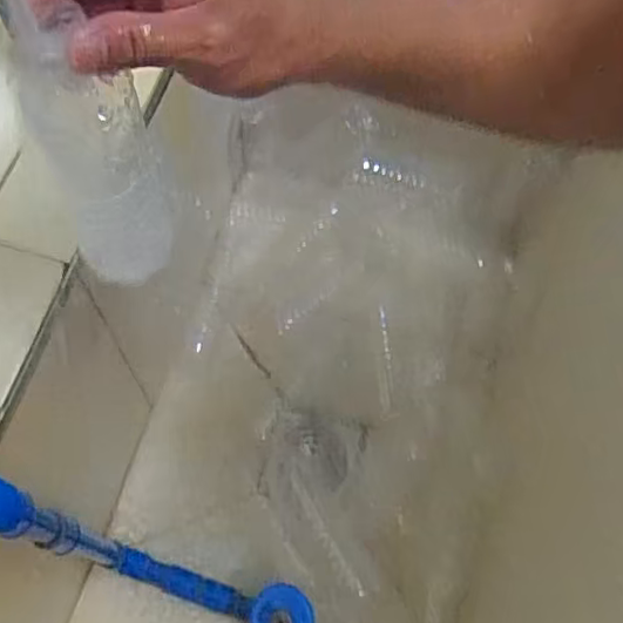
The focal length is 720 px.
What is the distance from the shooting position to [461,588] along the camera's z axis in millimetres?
701

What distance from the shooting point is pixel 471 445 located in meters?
0.751

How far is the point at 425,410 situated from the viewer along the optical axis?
0.780 meters

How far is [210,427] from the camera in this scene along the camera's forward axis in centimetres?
85.6

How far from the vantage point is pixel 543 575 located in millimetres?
690

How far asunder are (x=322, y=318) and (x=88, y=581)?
38.1 cm

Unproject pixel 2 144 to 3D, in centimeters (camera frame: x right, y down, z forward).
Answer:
(-24.0, -12.9, 52.0)

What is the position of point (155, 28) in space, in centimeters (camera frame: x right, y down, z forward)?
(-6.7, -12.1, 29.0)

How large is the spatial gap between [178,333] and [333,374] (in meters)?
0.193

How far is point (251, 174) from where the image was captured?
0.877 metres

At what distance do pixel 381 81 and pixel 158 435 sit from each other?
0.592 m

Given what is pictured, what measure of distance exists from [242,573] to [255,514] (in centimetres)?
6.2

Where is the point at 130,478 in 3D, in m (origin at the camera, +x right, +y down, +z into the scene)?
(-0.208, 0.187, 0.815)

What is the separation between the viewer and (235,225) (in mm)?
902

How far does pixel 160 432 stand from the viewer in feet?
2.756

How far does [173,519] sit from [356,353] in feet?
0.922

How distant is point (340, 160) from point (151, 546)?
0.494 meters

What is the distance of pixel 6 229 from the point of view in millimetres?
491
